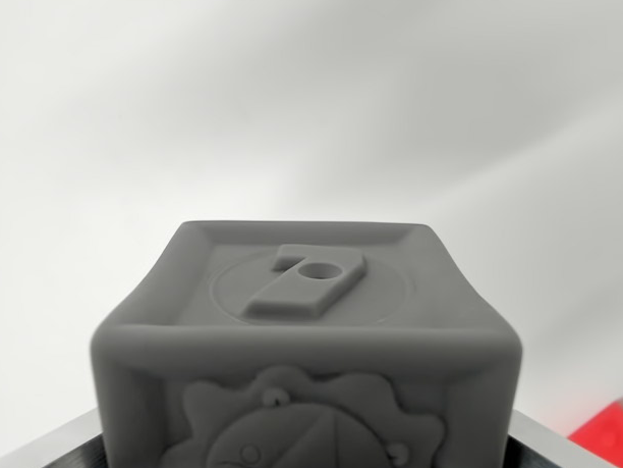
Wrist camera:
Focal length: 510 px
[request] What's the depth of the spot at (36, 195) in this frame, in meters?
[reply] About 0.243 meters.
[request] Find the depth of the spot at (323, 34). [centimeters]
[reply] 21.9 centimeters, roughly.
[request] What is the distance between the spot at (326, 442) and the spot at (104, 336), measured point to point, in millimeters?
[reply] About 34 millimeters, straight-line.
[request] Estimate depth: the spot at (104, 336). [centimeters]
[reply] Close to 6.8 centimeters.
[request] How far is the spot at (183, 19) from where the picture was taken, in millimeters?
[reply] Depth: 219 millimeters.
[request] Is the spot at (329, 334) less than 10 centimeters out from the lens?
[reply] Yes
